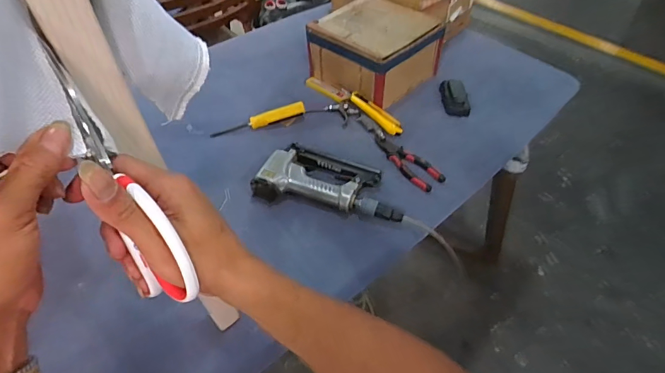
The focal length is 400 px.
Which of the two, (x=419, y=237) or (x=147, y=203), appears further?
(x=419, y=237)

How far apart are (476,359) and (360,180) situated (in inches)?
38.08

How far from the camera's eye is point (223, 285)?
0.917 feet

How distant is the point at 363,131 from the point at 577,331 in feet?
3.29

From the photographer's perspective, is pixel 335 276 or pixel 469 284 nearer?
pixel 335 276

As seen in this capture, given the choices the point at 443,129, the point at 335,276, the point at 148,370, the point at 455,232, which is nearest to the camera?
the point at 148,370

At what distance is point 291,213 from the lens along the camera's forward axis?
67.1 centimetres

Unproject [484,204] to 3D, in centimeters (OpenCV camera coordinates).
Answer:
(51.4, 6.1, 134.8)

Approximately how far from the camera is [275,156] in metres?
0.72

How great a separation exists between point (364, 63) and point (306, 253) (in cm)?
40.4

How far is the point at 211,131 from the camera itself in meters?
0.83

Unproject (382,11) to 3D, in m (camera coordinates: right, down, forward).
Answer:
(0.113, -0.394, 0.899)

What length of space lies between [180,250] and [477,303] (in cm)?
128.7

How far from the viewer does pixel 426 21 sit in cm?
86.7

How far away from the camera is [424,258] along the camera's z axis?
1.50 meters

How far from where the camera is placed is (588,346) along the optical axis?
124.6 cm

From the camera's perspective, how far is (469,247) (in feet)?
5.26

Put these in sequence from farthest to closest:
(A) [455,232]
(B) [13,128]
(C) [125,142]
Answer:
(A) [455,232], (C) [125,142], (B) [13,128]

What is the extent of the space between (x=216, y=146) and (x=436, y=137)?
466 mm

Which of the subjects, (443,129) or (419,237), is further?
(443,129)

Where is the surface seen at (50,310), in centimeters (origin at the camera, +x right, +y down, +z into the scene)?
(-38.6, 17.0, 54.7)

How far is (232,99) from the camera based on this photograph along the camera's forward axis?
938mm

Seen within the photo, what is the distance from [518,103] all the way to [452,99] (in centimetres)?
24.2
